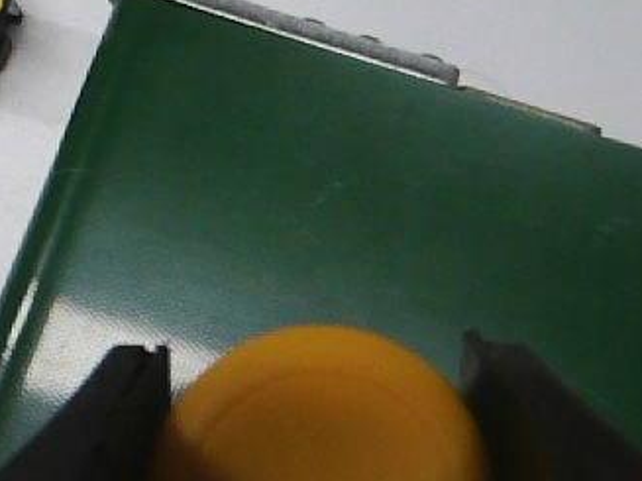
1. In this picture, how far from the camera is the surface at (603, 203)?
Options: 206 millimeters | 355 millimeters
206 millimeters
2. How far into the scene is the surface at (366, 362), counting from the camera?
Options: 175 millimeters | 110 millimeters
110 millimeters
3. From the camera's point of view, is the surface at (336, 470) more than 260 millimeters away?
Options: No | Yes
No
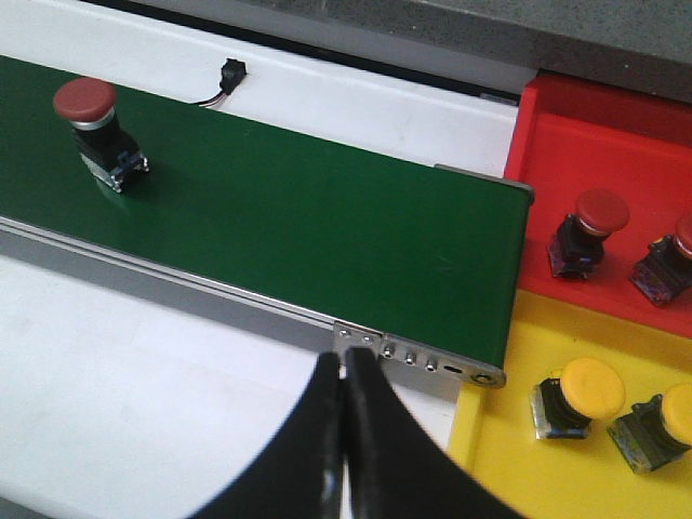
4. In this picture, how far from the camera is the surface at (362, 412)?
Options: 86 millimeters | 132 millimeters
86 millimeters
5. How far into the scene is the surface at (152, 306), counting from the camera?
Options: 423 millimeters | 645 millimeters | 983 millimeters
423 millimeters
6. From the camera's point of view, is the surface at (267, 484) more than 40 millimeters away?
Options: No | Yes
Yes
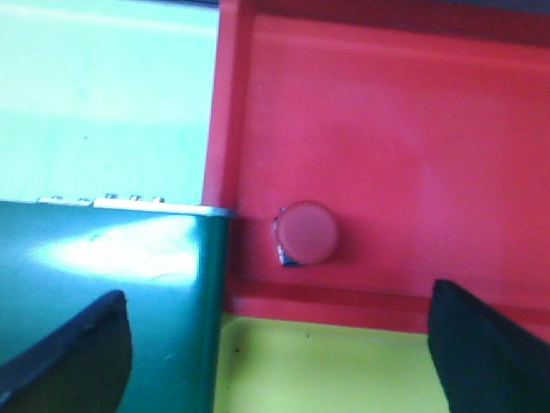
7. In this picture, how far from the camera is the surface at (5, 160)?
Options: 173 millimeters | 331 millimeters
331 millimeters
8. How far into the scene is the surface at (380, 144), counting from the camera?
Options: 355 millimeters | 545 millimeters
355 millimeters
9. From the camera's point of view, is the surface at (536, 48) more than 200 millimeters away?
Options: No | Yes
Yes
